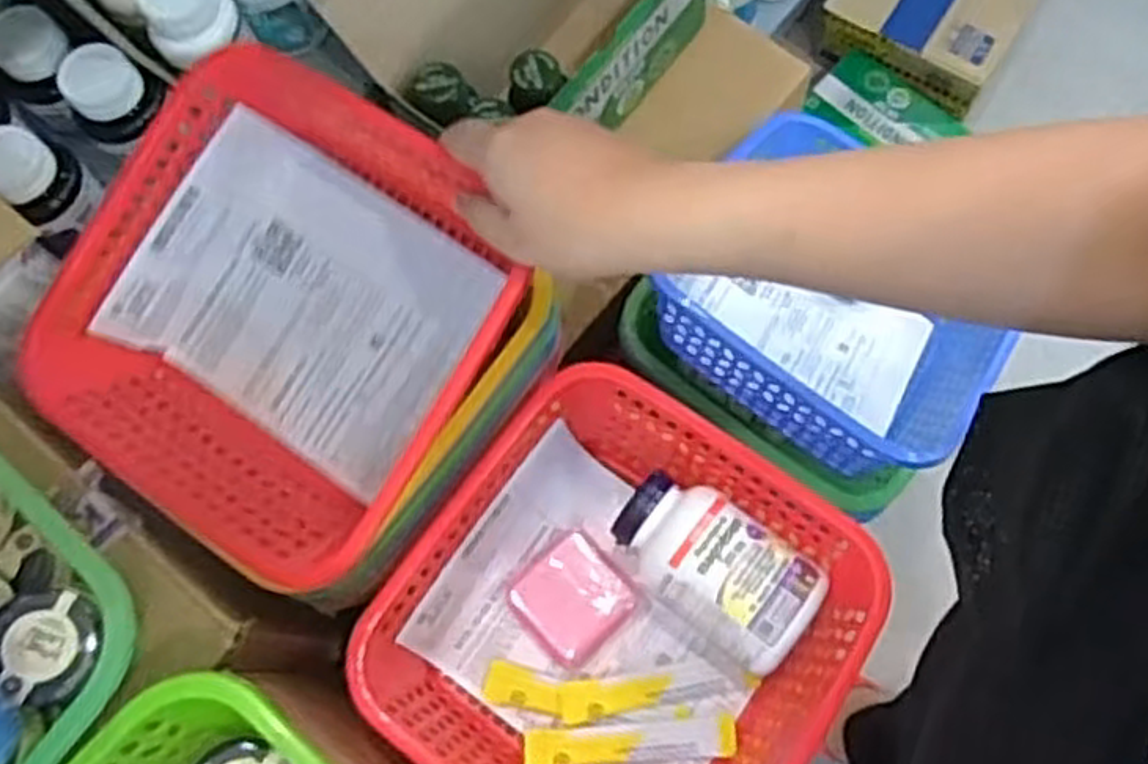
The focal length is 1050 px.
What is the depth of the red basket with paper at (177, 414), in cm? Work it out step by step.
Opposite edges: (404, 121), (165, 516)
Physical span ≈ 25.0 cm
Apparent span = √((404 - 165)² + (516 - 121)²) = 462 px
Distance from the camera = focal length · physical span / apparent span = 1050 · 25.0 / 462 = 56.8 cm
